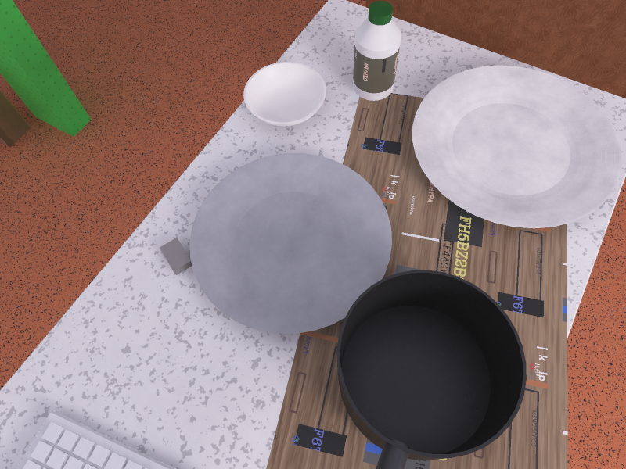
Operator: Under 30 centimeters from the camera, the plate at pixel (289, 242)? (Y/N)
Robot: N
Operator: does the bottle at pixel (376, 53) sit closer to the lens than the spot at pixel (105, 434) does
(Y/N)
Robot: N
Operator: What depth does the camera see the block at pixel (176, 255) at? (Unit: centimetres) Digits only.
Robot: 58.9
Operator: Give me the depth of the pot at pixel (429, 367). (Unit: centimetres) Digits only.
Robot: 52.5
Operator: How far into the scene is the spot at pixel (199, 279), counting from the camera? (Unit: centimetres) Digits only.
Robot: 56.8
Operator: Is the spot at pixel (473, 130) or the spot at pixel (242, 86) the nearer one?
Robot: spot at pixel (473, 130)
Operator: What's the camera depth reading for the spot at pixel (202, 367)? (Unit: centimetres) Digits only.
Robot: 53.8
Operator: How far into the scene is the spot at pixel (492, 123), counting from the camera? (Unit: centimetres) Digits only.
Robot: 67.5
